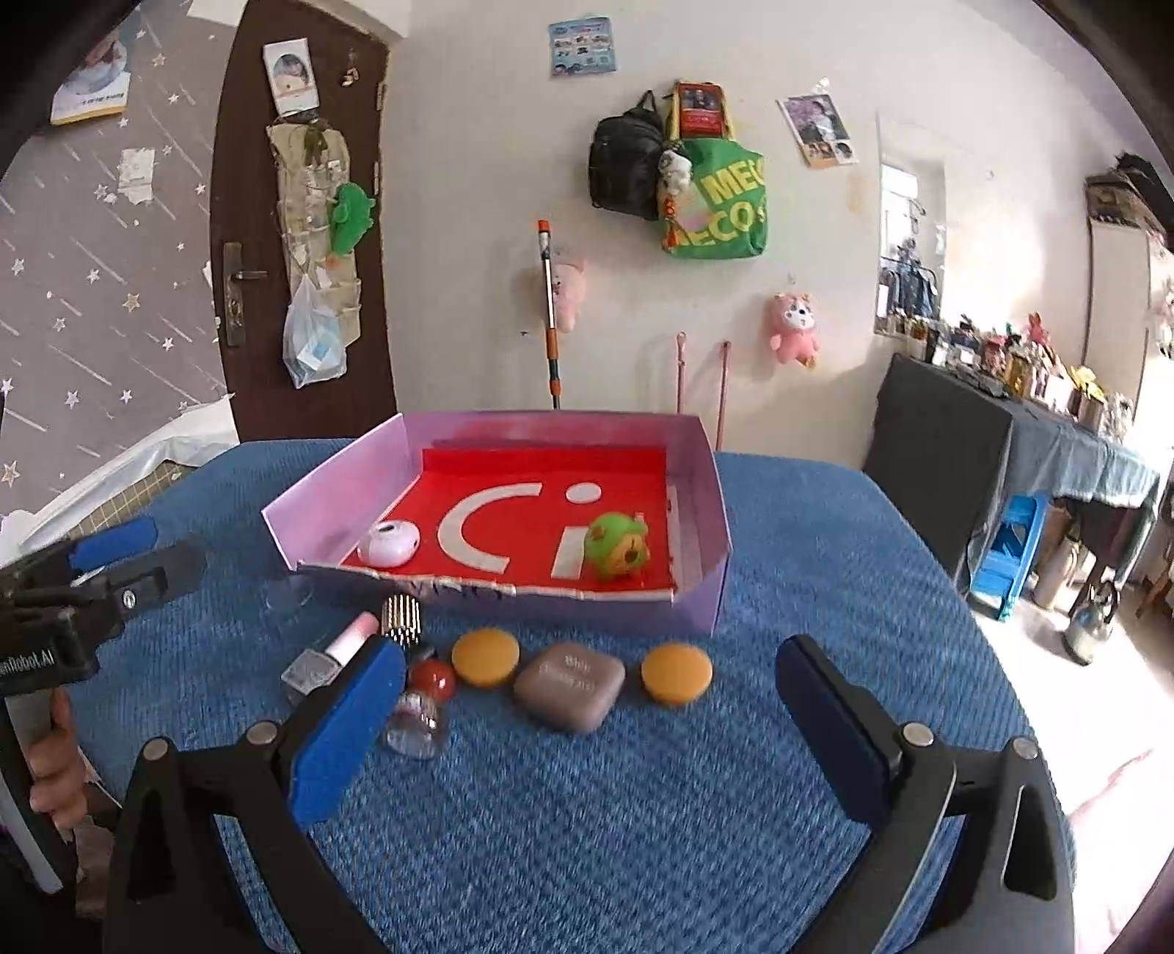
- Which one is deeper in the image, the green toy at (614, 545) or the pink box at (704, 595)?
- the green toy
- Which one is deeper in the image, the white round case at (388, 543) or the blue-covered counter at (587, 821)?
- the white round case
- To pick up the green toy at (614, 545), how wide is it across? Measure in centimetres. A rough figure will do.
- approximately 4 cm
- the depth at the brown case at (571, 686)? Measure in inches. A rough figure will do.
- approximately 8 in
